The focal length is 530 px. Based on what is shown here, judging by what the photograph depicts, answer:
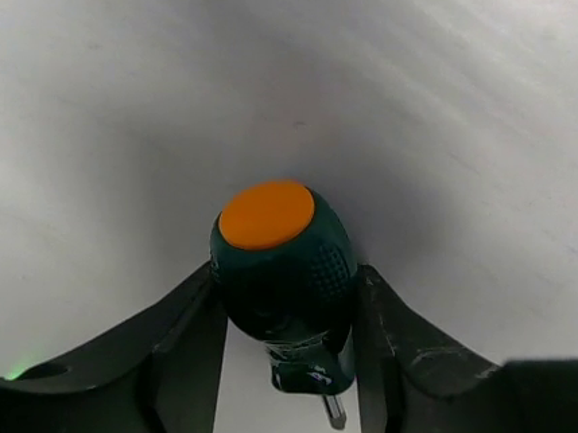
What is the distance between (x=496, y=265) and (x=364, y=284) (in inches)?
1.68

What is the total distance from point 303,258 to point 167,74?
0.177 feet

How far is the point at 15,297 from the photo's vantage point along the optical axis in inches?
6.86

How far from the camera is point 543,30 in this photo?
0.109 m

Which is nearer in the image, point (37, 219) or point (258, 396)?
point (37, 219)

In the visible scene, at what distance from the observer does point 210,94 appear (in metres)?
0.127

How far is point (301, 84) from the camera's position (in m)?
0.122

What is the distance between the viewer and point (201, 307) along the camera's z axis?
11.0 cm

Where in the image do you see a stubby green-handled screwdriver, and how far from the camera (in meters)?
(282, 265), 0.121 meters

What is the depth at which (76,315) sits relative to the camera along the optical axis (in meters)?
0.175

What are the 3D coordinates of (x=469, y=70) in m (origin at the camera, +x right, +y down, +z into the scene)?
(0.040, -0.032, 0.115)

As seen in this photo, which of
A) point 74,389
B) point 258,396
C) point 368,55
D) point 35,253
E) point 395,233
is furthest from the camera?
point 258,396

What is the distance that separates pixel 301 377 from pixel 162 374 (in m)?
0.072

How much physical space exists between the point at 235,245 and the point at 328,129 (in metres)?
0.036

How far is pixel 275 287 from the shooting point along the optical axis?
0.404 ft

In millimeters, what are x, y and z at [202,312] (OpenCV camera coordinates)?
(-18, 20, 111)

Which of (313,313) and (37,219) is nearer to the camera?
(313,313)

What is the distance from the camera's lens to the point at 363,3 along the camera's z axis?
0.111m
